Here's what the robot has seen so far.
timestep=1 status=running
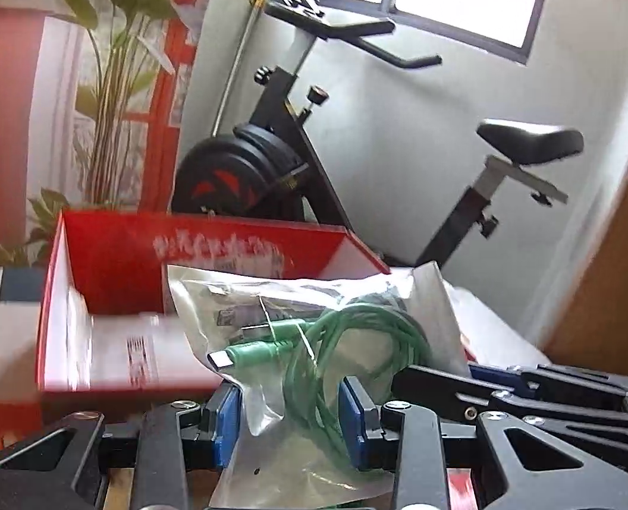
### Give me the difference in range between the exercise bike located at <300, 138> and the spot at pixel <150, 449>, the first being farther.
Roughly 41.7 inches

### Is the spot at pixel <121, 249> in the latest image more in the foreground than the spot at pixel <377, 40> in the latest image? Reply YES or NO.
YES

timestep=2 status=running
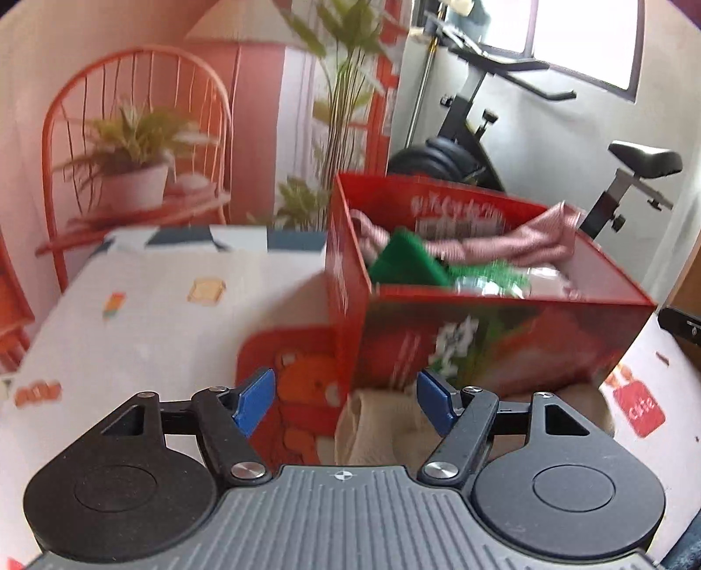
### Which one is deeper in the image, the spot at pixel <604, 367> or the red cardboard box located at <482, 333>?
The spot at pixel <604, 367>

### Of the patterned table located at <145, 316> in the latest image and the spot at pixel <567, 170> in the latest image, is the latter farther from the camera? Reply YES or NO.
YES

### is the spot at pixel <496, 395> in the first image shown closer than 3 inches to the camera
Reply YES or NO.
NO

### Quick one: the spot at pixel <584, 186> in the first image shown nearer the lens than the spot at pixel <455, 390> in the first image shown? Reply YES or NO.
NO

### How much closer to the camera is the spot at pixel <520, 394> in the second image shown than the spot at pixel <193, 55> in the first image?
26.0 inches

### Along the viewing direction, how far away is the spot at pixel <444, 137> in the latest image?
Roughly 40.9 inches

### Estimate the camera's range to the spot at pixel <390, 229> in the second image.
Roughly 15.4 inches

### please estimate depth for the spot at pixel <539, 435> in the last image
Roughly 2.6 inches

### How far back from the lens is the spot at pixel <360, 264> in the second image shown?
Roughly 7.6 inches

